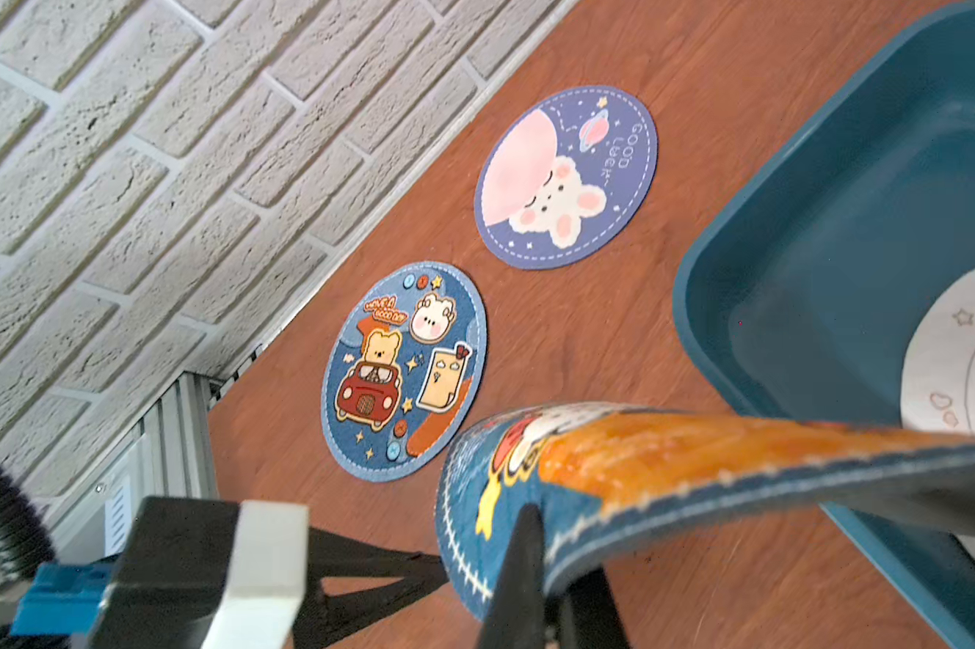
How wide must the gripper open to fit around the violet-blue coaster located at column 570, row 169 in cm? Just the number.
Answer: 17.5
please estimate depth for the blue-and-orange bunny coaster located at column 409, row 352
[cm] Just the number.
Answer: 43.9
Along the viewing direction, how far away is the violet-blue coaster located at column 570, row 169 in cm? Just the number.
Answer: 43.4
